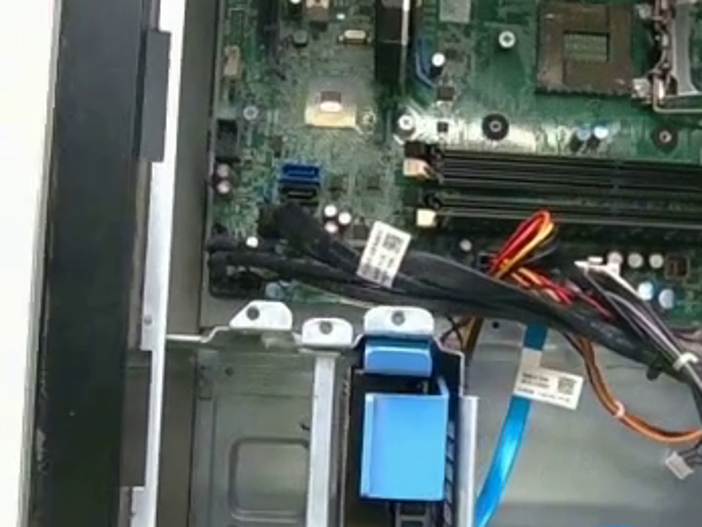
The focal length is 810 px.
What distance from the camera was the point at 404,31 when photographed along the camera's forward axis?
11.34 inches

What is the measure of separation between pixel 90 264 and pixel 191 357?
0.158 metres

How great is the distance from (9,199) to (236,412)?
0.457ft

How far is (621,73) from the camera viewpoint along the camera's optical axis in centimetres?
35.1

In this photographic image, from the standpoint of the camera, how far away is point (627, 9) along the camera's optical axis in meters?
0.355

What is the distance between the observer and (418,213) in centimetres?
32.8

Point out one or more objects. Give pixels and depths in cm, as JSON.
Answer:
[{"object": "motherboard", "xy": [575, 35], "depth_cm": 35.6}]

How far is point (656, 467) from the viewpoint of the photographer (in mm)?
348

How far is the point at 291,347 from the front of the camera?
0.220 metres

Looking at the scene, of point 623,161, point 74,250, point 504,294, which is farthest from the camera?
point 623,161

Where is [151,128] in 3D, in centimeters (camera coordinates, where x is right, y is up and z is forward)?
(-4.7, 3.1, 19.6)

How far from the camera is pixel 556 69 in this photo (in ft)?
1.157

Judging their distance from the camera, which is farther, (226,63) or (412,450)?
(226,63)

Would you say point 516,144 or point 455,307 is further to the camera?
point 516,144

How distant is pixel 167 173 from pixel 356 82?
17.5 centimetres

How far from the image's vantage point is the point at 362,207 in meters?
0.347

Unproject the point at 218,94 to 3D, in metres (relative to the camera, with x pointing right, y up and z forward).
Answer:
(-0.056, 0.072, 0.354)

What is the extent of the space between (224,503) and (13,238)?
5.93 inches
